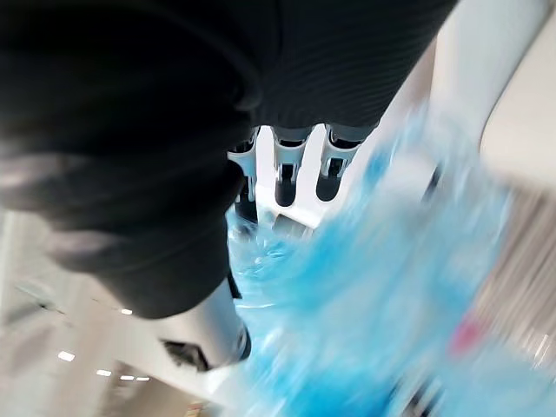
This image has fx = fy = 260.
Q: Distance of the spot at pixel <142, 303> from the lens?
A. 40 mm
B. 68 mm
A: B
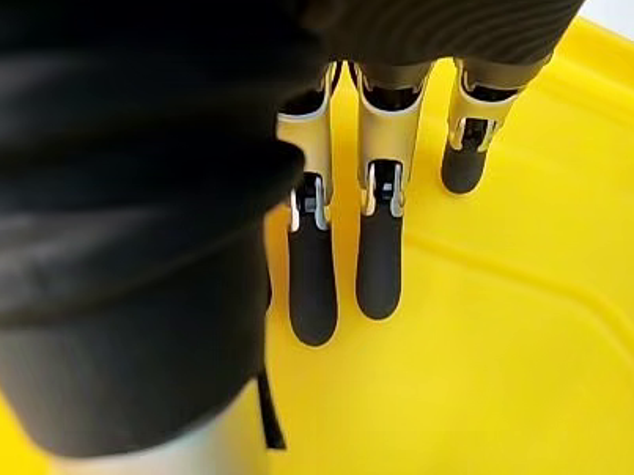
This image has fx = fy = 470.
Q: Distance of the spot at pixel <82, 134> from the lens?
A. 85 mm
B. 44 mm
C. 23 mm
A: B
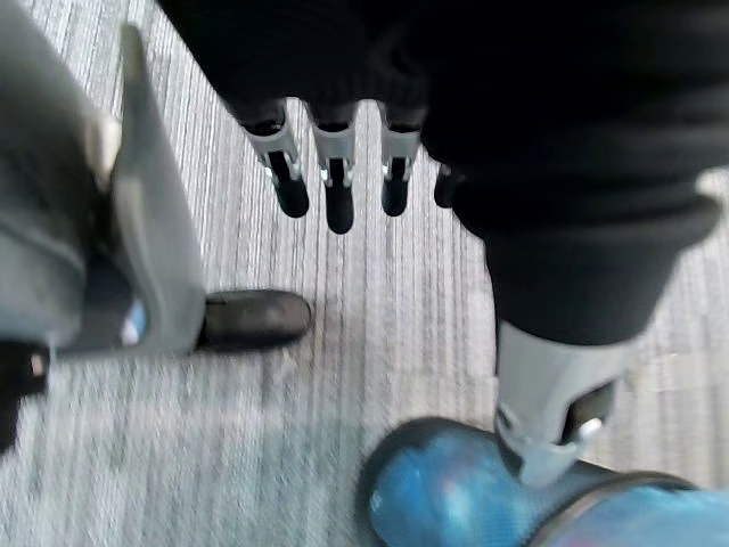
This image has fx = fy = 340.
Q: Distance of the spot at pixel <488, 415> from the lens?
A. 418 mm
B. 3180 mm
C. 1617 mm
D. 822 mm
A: A
